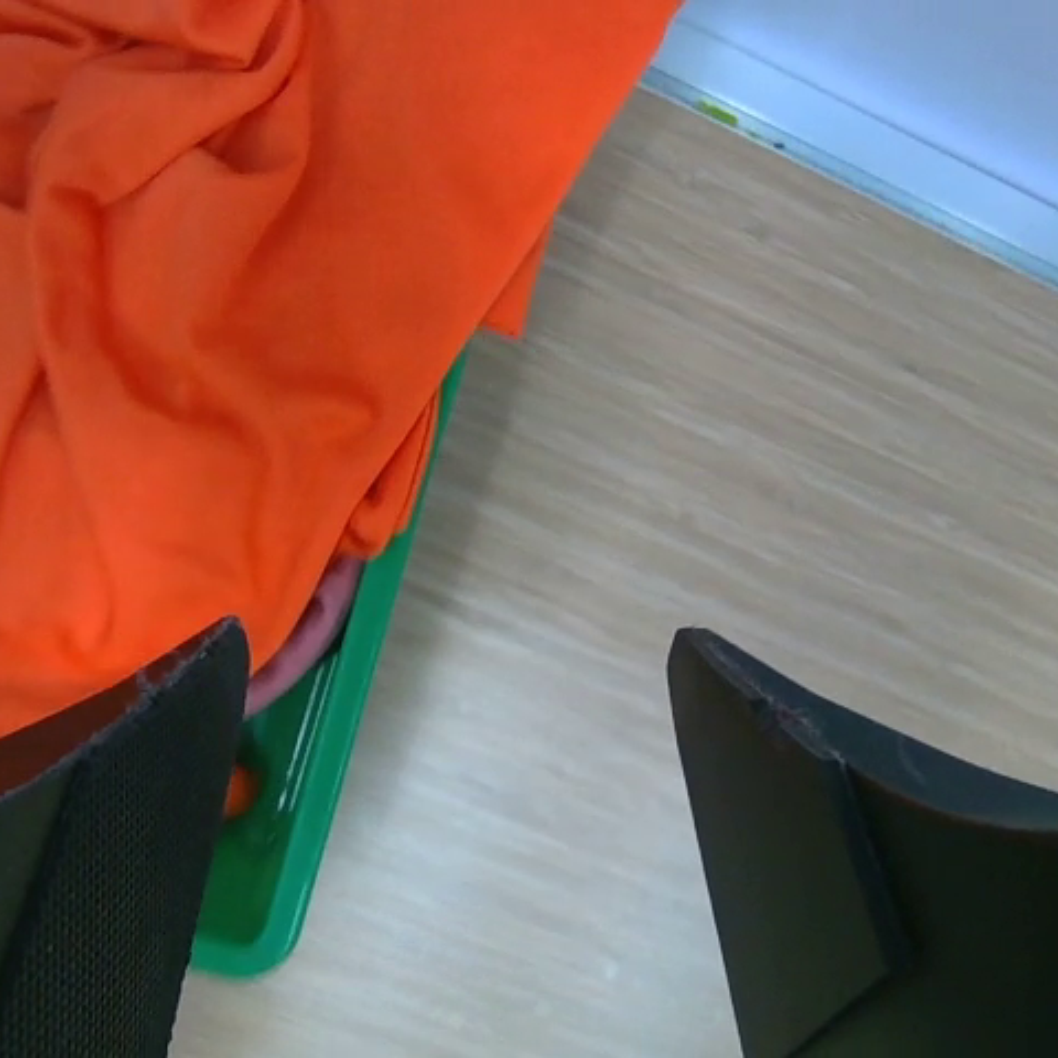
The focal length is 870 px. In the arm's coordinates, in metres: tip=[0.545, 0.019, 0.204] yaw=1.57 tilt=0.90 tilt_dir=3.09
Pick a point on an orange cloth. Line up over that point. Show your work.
Orange cloth: pixel (142, 270)
Where the gripper would land: (437, 592)
Gap right in the picture: about -0.091 m
Gap up in the picture: about 0.100 m
Picture right, in the arm's axes = (cos(yaw), sin(yaw)) = (cos(1.57), sin(1.57)) = (0.001, 1.000)
Picture up, in the arm's axes = (-sin(yaw), cos(yaw)) = (-1.000, 0.001)
Move = gap right * picture right + gap up * picture up = -0.091 * (0.001, 1.000) + 0.100 * (-1.000, 0.001) = (-0.100, -0.091) m
Target = tip + move = (0.545, 0.019) + (-0.100, -0.091) = (0.445, -0.072) m
Distance to move = sqrt((-0.100)^2 + (-0.091)^2) = 0.135 m
Lined up before moving (within 0.02 m)? 0.135 >= 0.02, so no
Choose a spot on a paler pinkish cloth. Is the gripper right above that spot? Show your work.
Paler pinkish cloth: pixel (329, 607)
Where the gripper would land: (437, 592)
Gap right in the picture: about -0.036 m
Gap up in the picture: about -0.002 m
Picture right, in the arm's axes = (cos(yaw), sin(yaw)) = (cos(1.57), sin(1.57)) = (0.001, 1.000)
Picture up, in the arm's axes = (-sin(yaw), cos(yaw)) = (-1.000, 0.001)
Move = gap right * picture right + gap up * picture up = -0.036 * (0.001, 1.000) + (-0.002) * (-1.000, 0.001) = (0.002, -0.036) m
Target = tip + move = (0.545, 0.019) + (0.002, -0.036) = (0.547, -0.017) m
Distance to move = sqrt(0.002^2 + (-0.036)^2) = 0.036 m
Lined up (within 0.02 m)? 0.036 >= 0.02, so no
